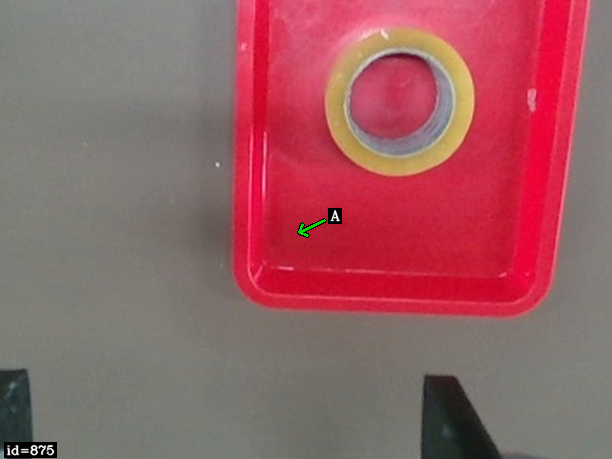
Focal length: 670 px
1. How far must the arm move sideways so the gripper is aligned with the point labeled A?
3 cm right.
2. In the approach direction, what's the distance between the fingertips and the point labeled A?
41 cm.
